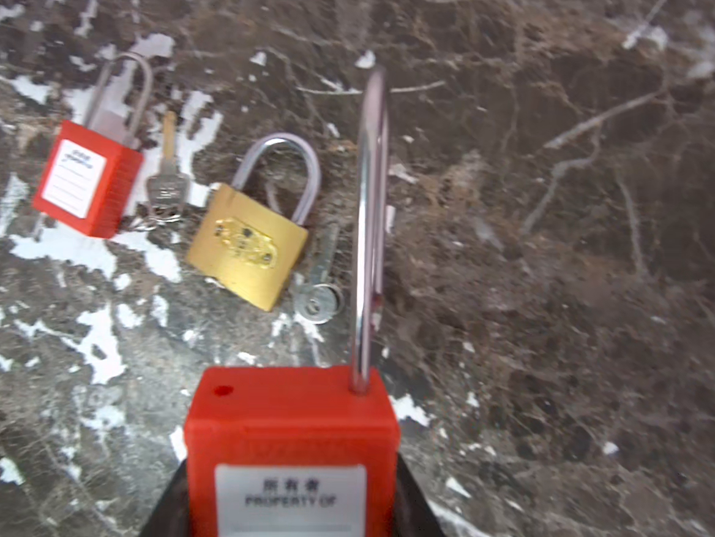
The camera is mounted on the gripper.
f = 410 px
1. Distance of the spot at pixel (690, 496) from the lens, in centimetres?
Maybe 18.6 centimetres.
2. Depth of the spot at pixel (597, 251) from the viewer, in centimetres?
18.6 centimetres or so.
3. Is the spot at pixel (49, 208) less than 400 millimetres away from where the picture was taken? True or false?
true
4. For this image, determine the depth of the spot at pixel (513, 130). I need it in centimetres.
18.7 centimetres, roughly.
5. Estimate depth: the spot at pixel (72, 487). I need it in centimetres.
20.2 centimetres or so.
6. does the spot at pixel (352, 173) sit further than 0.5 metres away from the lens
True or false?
false
